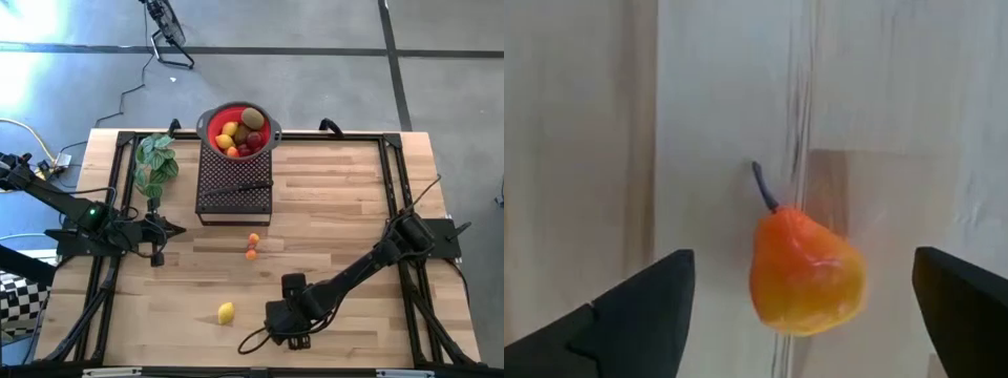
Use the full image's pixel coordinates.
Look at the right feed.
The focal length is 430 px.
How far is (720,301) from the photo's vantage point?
0.130m

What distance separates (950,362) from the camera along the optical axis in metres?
0.088

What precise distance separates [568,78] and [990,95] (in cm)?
11.8

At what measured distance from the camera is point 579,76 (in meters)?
0.120

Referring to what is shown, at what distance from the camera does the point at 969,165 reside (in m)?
0.122

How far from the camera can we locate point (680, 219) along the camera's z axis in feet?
0.414

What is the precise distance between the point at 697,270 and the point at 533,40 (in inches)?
3.10

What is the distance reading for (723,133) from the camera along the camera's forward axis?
12.2cm

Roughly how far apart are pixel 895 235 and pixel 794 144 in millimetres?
41

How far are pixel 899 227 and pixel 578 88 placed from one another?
0.328ft

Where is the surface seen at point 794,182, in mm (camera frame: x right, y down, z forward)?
(11, -2, 124)

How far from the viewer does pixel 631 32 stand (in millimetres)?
118

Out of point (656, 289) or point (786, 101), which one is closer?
point (656, 289)

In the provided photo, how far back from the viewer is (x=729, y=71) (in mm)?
119

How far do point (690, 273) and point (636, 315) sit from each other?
0.030m

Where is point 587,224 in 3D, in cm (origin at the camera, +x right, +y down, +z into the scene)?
(-4.9, 1.0, 12.7)

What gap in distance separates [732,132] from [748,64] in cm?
1.9

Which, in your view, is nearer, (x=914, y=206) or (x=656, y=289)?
(x=656, y=289)

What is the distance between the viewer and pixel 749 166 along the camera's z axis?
12.4cm

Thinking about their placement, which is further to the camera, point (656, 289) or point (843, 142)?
point (843, 142)

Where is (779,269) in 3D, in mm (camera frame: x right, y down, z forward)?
(6, 20, 105)
